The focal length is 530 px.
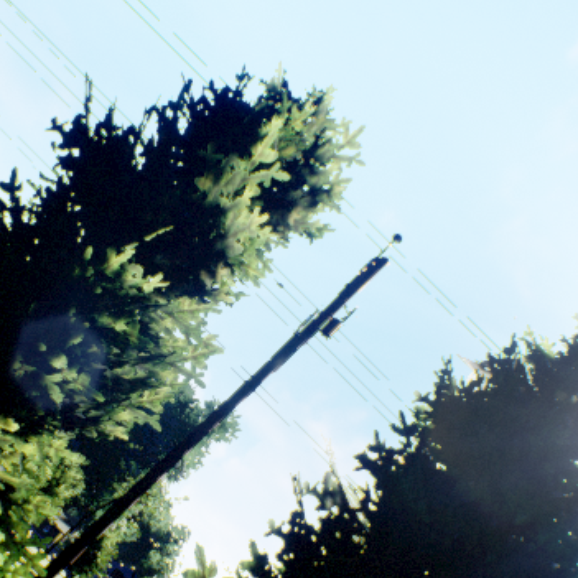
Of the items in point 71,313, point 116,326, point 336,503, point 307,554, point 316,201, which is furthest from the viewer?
point 316,201

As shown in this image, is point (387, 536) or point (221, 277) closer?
point (387, 536)

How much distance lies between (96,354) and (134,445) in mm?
69315

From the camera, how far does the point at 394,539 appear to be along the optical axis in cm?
591

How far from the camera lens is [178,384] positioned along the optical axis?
6552mm

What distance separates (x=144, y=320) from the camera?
240 inches

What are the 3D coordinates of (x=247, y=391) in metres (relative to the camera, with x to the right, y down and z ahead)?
(-0.76, 1.82, 9.11)

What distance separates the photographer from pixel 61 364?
4527 mm

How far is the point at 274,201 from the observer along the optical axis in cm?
788

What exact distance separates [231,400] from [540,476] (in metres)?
4.66

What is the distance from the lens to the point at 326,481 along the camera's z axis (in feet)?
22.5

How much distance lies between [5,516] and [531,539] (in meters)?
5.18

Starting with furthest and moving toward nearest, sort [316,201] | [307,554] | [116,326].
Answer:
1. [316,201]
2. [307,554]
3. [116,326]

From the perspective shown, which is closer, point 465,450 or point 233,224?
point 233,224

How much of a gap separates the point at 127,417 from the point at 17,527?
1.68 metres

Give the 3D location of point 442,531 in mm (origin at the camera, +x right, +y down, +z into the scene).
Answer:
(1592, 2583, 5587)

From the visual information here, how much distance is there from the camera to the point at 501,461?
6.31 meters

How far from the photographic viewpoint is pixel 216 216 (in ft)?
20.9

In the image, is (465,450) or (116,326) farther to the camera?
(465,450)

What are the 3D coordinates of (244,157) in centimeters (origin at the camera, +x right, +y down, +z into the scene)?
(-55, -142, 621)

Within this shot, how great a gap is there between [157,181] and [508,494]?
17.5ft

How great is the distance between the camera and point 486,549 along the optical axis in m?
5.33

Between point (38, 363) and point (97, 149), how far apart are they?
8.62 feet
